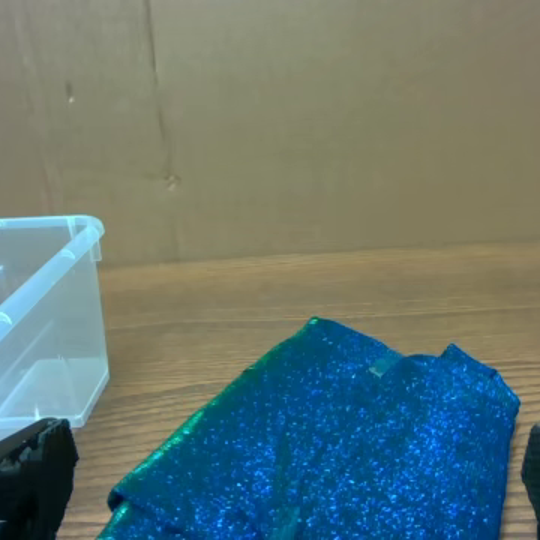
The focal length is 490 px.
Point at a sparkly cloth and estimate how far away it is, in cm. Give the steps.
Pixel: (348, 444)
Endpoints: (178, 427), (511, 431)
Apparent size = sqrt((511 - 178)^2 + (431 - 427)^2) = 333 px
Actual size: about 21.2 cm
Distance from the camera = focal length * actual size / apparent size = 490 * 21.2 / 333 = 31.2 cm
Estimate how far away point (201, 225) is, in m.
0.627
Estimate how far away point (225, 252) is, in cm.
64.4
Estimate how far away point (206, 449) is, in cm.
28.7
